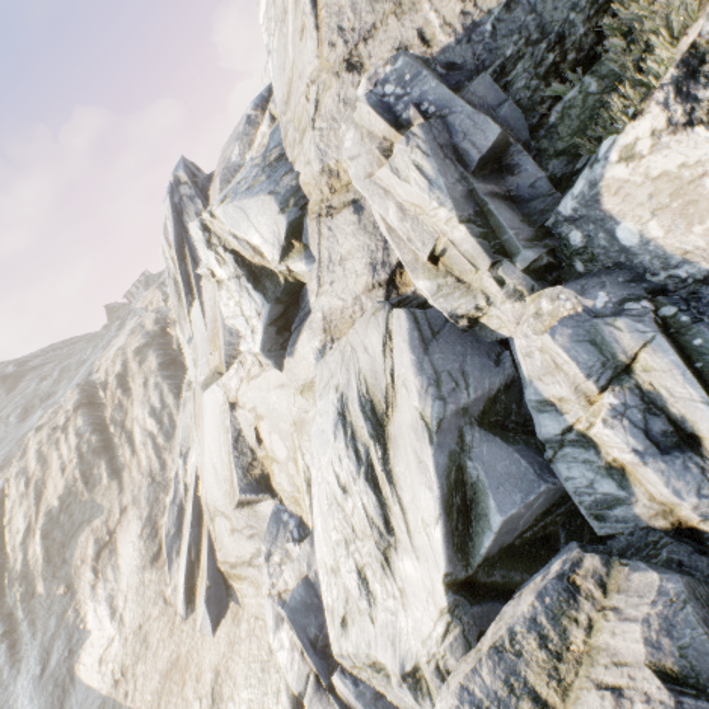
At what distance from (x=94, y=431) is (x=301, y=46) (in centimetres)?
2945

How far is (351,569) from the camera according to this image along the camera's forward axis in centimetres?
809

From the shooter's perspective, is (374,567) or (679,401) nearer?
(679,401)

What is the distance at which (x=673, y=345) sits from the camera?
5.11m

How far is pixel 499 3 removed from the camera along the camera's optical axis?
22.2 feet

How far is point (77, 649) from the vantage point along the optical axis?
866 inches

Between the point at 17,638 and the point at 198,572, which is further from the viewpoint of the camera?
the point at 17,638

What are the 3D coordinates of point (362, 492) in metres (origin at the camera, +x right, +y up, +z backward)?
(0.12, -2.21, -7.96)

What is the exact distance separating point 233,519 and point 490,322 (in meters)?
12.0

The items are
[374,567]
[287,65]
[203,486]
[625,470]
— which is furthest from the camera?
[203,486]

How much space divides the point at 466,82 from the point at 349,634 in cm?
877

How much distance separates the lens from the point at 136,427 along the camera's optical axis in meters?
28.5

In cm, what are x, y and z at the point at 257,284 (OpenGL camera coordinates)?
(-249, 180, -1235)

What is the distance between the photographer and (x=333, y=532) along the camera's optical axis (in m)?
8.64

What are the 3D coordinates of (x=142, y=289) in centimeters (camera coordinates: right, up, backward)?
(-2924, 908, -6656)

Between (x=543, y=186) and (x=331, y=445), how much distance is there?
5561 millimetres

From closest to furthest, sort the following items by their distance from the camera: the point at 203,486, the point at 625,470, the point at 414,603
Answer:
the point at 625,470 < the point at 414,603 < the point at 203,486

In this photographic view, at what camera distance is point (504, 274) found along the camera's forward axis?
631 cm

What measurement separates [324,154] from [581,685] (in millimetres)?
9357

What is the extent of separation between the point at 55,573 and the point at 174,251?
748 inches

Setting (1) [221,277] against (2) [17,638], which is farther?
(2) [17,638]

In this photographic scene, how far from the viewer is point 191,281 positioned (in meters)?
19.0

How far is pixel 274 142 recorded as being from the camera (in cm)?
1361
